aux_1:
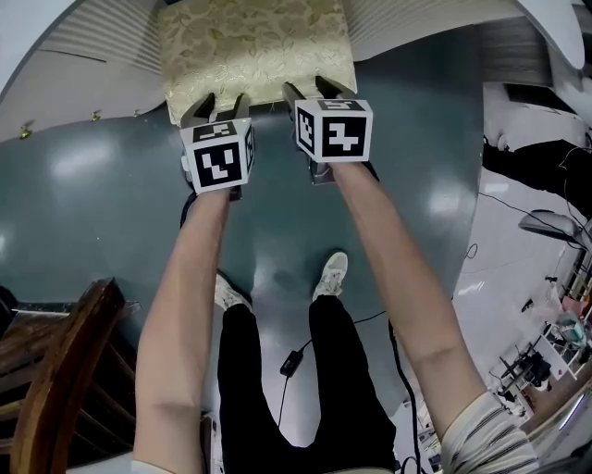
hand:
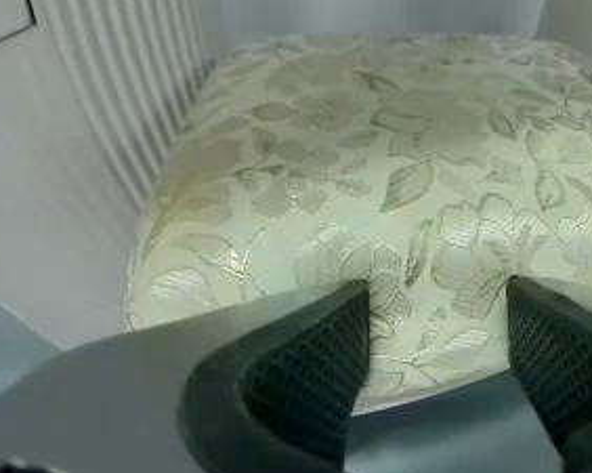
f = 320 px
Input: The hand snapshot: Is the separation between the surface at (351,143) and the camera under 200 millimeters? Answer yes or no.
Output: yes
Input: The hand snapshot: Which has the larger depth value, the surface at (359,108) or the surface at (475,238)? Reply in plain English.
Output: The surface at (359,108), I'd say.
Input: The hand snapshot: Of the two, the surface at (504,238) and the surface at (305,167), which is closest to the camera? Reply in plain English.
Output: the surface at (504,238)
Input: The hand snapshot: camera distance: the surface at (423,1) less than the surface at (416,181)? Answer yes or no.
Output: no
